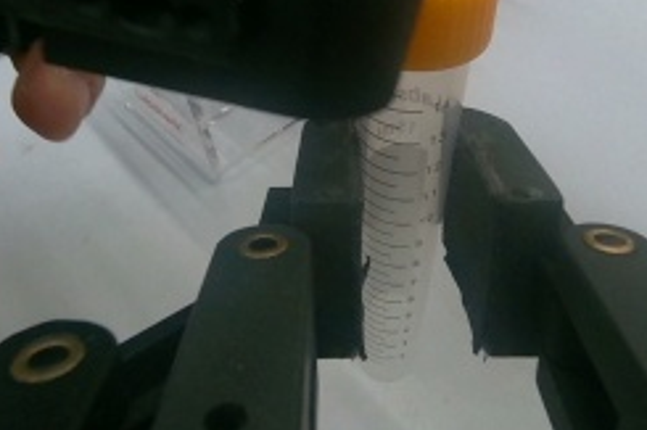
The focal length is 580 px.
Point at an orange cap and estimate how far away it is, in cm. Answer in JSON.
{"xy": [452, 32], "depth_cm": 6.7}
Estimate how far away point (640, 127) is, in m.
0.25
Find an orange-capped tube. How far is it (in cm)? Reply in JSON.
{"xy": [410, 130], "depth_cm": 7.8}
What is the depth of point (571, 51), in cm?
29.1
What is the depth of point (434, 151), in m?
0.08
